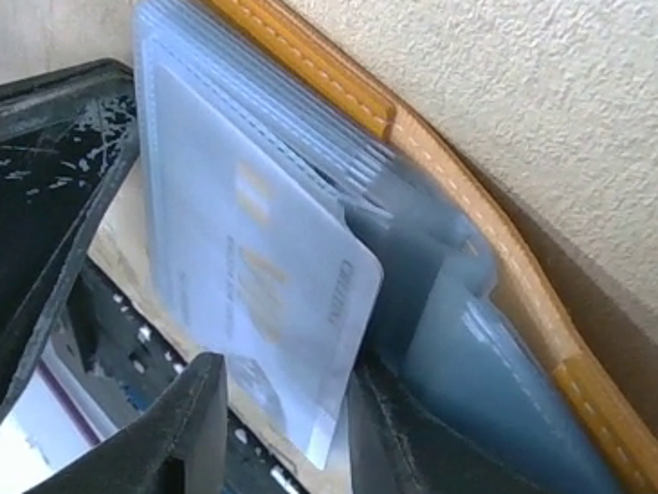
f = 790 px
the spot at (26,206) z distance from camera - 15.7 cm
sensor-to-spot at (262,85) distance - 12.3 cm
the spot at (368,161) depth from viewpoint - 11.6 cm
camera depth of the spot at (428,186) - 11.4 cm
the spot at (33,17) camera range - 20.4 cm
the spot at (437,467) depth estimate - 8.9 cm
